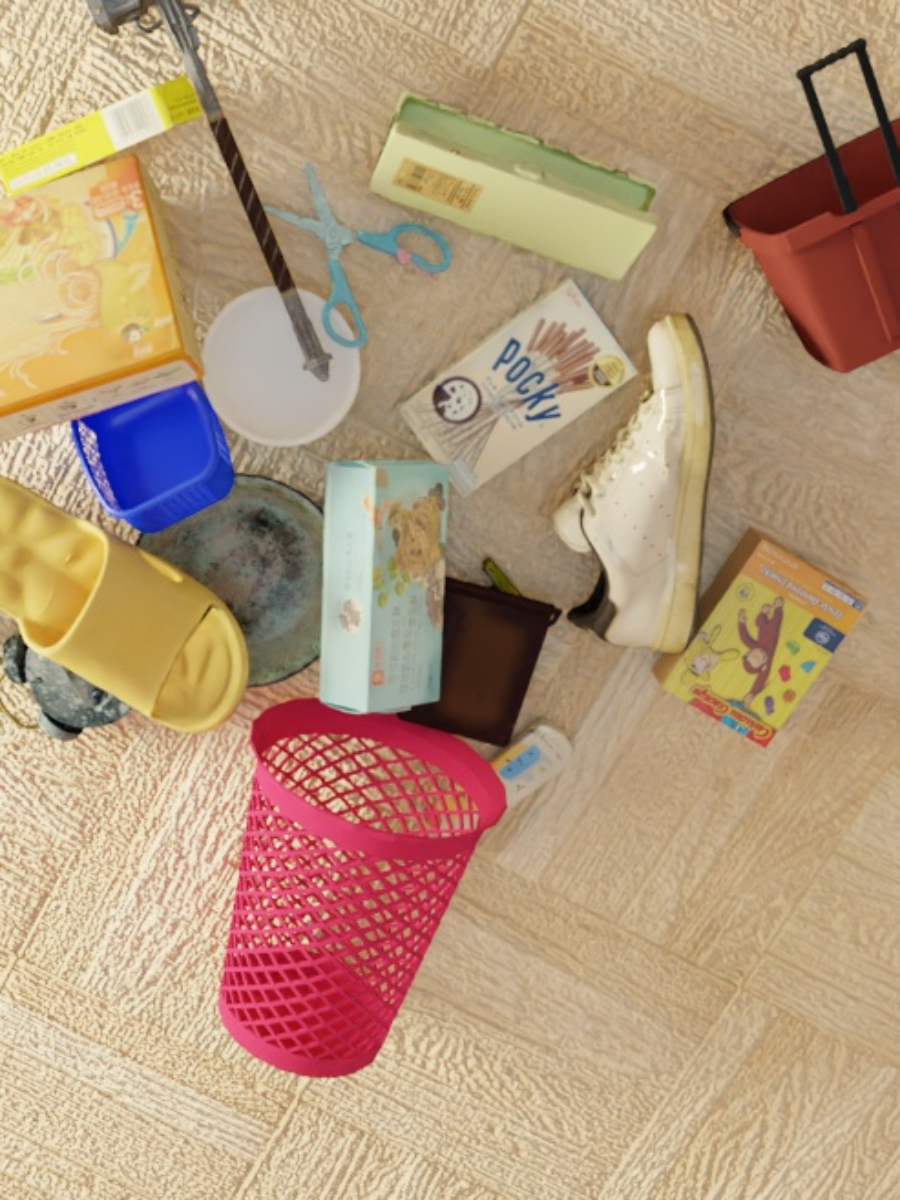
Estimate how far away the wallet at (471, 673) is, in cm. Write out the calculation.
Edges: (505, 591), (456, 736)
True size parallel to the image plane: about 11.0 cm
Apparent size = sqrt((505 - 456)^2 + (736 - 591)^2) = 153 px
Focal length: about 1680 px
Depth = focal length * true size / apparent size = 1680 * 11.0 / 153 = 120.8 cm
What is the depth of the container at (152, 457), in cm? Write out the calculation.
Edges: (89, 484), (226, 437)
True size parallel to the image plane: about 10.0 cm
Apparent size = sqrt((226 - 89)^2 + (484 - 437)^2) = 145 px
Depth = focal length * true size / apparent size = 1680 * 10.0 / 145 = 115.9 cm
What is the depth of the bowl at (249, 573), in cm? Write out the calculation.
Edges: (193, 514), (312, 663)
True size parallel to the image plane: about 13.7 cm
Apparent size = sqrt((312 - 193)^2 + (663 - 514)^2) = 191 px
Depth = focal length * true size / apparent size = 1680 * 13.7 / 191 = 120.5 cm
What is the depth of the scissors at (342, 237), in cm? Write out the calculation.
Edges: (268, 209), (451, 261)
True size parallel to the image plane: about 13.0 cm
Apparent size = sqrt((451 - 268)^2 + (261 - 209)^2) = 190 px
Depth = focal length * true size / apparent size = 1680 * 13.0 / 190 = 114.9 cm
